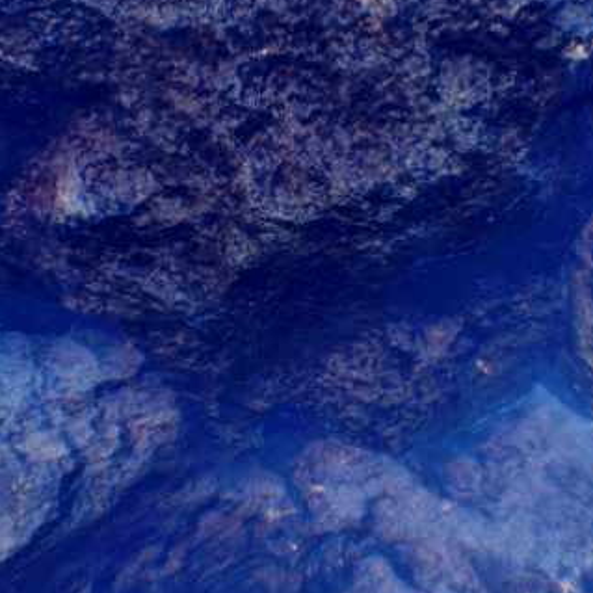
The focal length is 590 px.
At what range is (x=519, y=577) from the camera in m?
7.05

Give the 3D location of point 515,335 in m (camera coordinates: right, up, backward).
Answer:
(2.26, -0.36, -6.44)

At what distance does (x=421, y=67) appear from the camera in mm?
3797

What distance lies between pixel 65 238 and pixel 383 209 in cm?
238

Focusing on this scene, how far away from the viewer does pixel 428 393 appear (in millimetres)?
6234

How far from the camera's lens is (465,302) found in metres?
6.00

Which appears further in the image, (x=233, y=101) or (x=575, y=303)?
(x=575, y=303)

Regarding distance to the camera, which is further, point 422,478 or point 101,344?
point 422,478

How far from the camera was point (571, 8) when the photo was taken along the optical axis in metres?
3.62

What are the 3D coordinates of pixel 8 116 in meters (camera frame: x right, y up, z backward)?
(-2.20, 1.38, -4.28)

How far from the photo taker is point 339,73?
153 inches

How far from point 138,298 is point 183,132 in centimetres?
137

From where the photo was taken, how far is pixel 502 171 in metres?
4.23

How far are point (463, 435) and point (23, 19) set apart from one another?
7.13 metres

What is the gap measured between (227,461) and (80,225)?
372cm

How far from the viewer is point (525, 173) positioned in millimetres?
4377

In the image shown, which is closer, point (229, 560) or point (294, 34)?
point (294, 34)

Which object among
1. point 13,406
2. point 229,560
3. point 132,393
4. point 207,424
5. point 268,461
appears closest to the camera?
point 13,406

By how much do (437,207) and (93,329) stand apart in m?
3.82

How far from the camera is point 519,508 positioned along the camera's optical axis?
7.52 metres

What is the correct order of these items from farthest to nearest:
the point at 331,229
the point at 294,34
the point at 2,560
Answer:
the point at 2,560, the point at 331,229, the point at 294,34

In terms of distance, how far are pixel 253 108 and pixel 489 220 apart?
2.04 meters

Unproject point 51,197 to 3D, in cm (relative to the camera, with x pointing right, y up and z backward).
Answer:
(-189, 77, -440)
